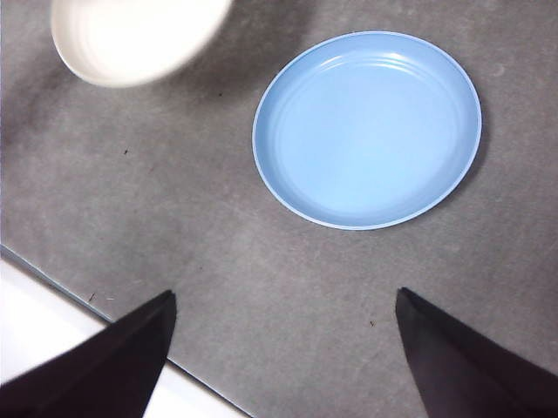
Q: To centre the white plate @ (131,35) in the photo, should the white plate @ (131,35) be slid right or left, as seen from the camera?
A: right
Q: To tow the white plate @ (131,35) toward the nearer side edge of the picture, do you pull it left?
A: yes
Q: Pushing it away from the image centre, which direction does the blue plate @ (366,126) go: left or right?
A: right
Q: To centre the blue plate @ (366,126), which direction would be counterproductive to pan, left or right?
A: left
